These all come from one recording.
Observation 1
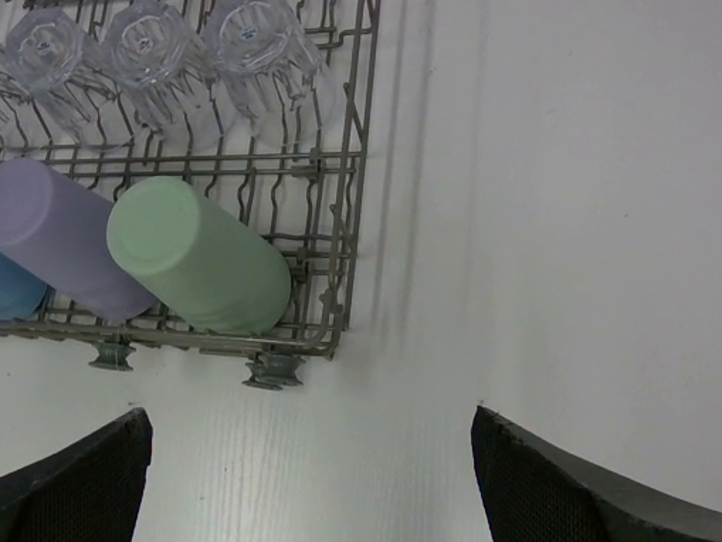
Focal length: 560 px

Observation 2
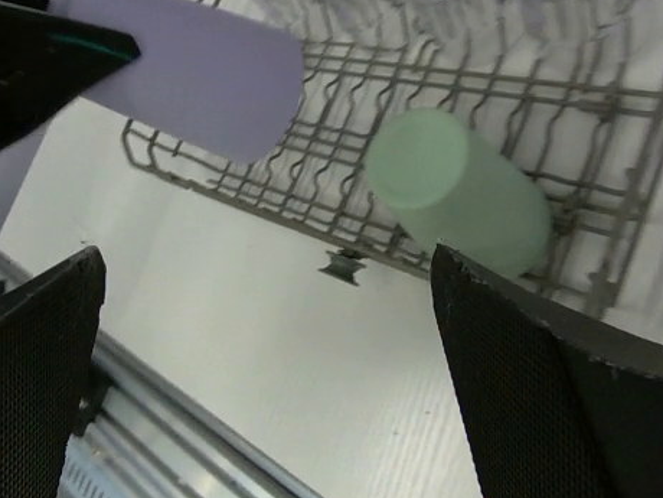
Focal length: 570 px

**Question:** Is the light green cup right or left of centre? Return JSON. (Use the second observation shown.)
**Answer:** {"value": "right"}

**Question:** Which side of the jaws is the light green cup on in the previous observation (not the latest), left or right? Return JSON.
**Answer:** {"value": "left"}

